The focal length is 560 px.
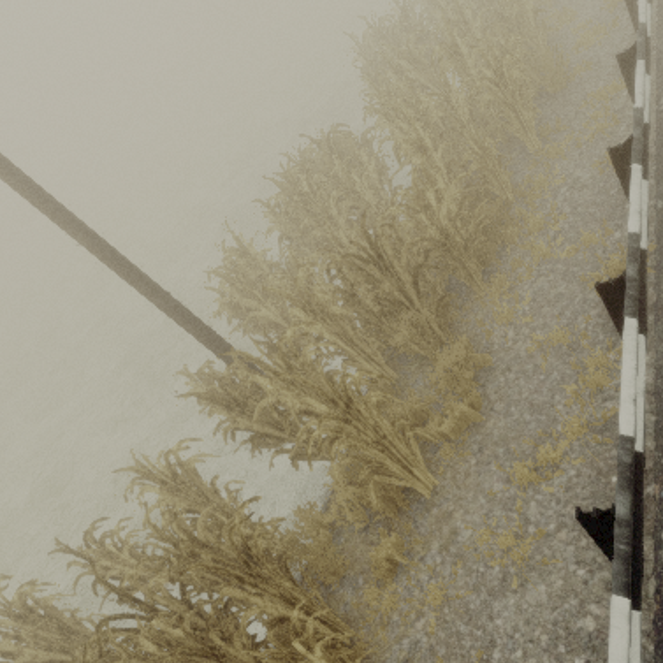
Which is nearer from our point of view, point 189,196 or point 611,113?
point 611,113

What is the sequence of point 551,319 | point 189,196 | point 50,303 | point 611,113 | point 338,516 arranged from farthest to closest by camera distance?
point 50,303 → point 189,196 → point 611,113 → point 551,319 → point 338,516

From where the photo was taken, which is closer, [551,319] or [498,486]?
[498,486]

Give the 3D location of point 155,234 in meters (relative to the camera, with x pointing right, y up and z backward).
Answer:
(-7.04, 3.88, -23.23)

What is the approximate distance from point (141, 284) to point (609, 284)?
254 inches

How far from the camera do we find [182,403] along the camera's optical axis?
11322 mm

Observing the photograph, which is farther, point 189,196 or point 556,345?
point 189,196

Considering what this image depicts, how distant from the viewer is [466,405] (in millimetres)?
5721

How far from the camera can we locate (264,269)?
33.9 feet

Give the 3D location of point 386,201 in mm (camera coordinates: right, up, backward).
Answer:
(925, 2152, -9354)

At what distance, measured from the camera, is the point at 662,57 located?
7832mm

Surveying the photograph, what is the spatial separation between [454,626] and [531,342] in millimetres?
2872

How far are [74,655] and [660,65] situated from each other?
35.2ft

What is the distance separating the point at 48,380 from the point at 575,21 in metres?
18.0

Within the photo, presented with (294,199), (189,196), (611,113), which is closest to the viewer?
(611,113)

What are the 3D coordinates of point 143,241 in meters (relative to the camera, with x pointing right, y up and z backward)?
(-7.74, 3.69, -23.87)

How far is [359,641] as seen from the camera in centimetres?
492

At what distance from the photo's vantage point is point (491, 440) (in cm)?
545

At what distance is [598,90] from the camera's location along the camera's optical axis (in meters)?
8.26

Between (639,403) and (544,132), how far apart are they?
603 cm

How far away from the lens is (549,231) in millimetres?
7023
